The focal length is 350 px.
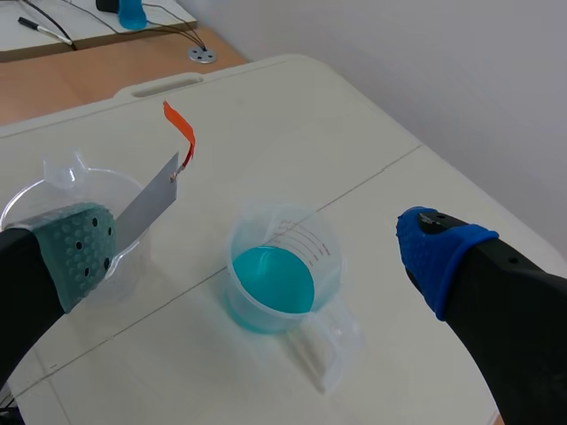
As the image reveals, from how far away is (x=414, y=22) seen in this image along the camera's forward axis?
590 millimetres

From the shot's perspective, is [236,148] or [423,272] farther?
[236,148]

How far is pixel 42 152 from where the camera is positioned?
1.166 feet

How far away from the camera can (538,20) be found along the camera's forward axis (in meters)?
0.476

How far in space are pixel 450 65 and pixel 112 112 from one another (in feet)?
1.735

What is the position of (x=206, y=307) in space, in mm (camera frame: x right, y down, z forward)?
(-72, 86, 306)

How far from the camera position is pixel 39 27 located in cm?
78.3

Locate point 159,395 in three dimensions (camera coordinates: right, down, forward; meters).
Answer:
(-0.098, 0.140, 0.259)

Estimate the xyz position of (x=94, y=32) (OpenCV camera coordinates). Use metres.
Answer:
(-0.472, -0.433, 0.831)

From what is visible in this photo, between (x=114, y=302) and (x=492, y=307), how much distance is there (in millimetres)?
292

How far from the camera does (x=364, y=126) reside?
1.685 feet

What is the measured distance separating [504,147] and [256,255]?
495 mm

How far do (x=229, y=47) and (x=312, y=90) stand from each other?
0.534 metres

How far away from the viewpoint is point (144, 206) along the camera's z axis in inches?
9.43

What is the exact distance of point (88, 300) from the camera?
28.5 cm

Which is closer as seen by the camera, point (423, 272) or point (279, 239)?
point (423, 272)

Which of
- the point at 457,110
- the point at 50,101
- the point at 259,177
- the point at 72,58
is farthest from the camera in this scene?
the point at 72,58

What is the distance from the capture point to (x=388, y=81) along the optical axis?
2.218 ft

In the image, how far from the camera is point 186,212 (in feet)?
1.175

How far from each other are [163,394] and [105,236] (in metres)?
0.209

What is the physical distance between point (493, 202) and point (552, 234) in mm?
201

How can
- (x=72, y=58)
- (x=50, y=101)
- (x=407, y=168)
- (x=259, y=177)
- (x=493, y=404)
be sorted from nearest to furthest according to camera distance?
(x=493, y=404) → (x=259, y=177) → (x=407, y=168) → (x=50, y=101) → (x=72, y=58)

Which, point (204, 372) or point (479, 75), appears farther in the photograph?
point (479, 75)
